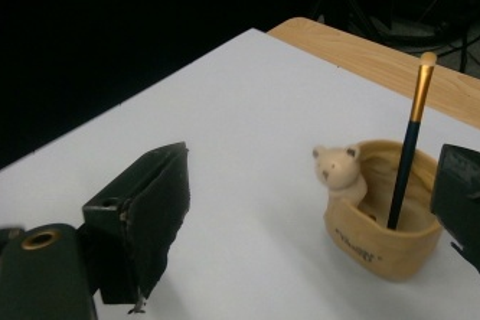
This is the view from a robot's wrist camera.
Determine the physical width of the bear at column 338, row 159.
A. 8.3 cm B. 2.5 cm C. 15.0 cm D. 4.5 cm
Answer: B
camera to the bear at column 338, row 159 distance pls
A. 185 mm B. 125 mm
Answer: A
